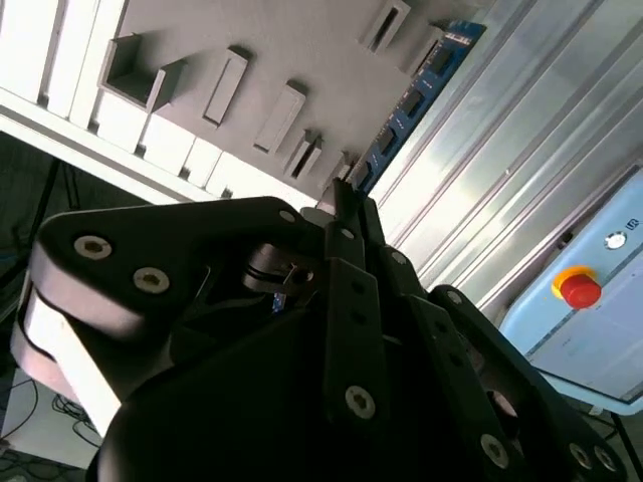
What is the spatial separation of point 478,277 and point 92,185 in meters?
1.131

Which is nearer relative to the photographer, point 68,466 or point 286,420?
point 286,420

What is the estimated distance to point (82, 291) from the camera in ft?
0.216

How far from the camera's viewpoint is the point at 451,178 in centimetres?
33.7

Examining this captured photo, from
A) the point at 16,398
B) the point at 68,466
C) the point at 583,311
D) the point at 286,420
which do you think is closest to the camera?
the point at 286,420

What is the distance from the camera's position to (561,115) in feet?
1.014

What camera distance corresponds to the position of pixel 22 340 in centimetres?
8.1

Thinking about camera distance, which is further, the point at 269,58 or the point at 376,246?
the point at 269,58

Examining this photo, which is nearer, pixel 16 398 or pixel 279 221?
pixel 279 221

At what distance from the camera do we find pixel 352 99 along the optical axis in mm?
299

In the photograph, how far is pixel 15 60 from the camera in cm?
29.4

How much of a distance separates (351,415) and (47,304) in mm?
57

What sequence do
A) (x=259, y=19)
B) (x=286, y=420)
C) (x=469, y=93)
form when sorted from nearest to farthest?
(x=286, y=420)
(x=259, y=19)
(x=469, y=93)

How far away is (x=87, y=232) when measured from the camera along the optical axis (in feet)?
0.243

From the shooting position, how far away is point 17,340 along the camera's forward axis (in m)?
0.083

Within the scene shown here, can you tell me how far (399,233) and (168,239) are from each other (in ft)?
0.996

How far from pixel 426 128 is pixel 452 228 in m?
0.099

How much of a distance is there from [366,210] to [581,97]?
25.7 centimetres

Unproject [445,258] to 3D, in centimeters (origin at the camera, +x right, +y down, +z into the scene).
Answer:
(12.0, 1.9, 38.1)

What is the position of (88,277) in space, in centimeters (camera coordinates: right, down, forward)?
(-3.9, 0.7, 6.6)

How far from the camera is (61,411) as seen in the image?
158.8 centimetres

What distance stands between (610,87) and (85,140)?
0.417 metres

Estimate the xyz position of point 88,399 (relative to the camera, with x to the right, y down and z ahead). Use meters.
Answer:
(-0.040, 0.028, 0.068)
